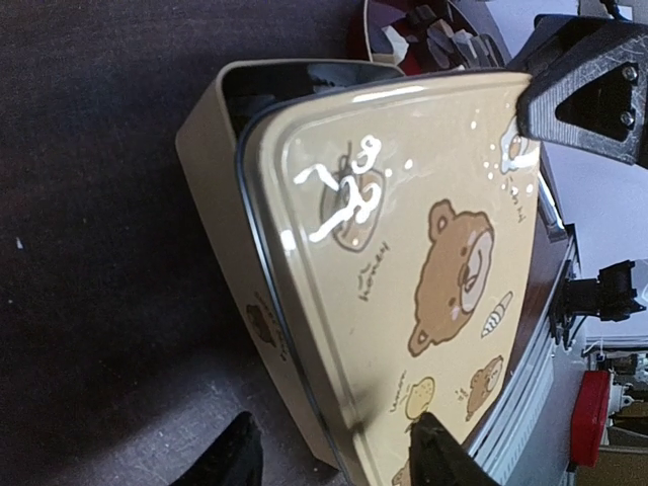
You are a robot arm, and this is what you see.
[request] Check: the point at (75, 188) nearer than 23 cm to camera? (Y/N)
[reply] Y
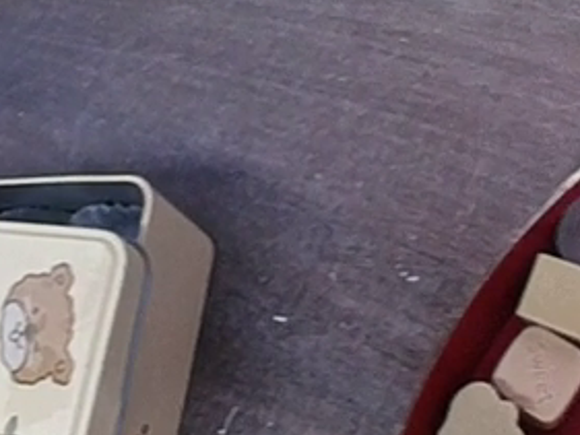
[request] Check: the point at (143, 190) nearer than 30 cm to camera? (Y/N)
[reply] Y
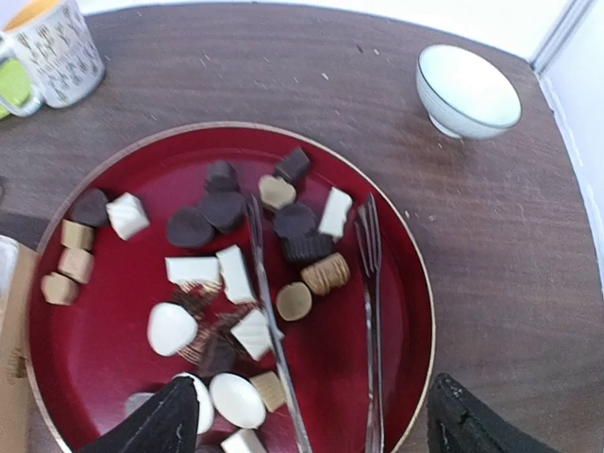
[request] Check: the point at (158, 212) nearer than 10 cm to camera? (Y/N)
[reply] N
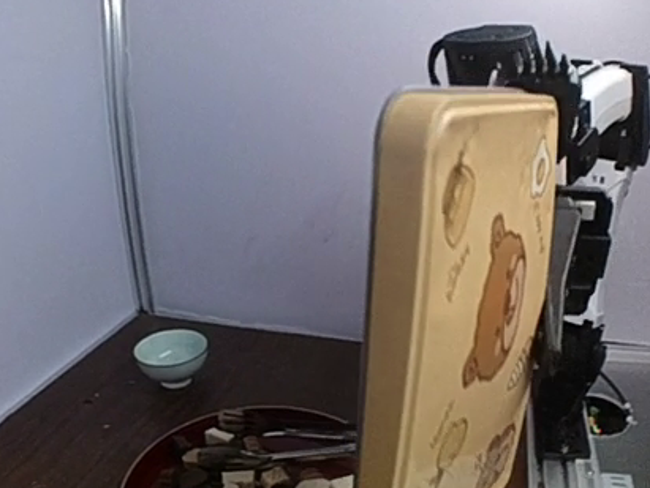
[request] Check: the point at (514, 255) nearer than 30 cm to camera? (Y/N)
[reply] Y
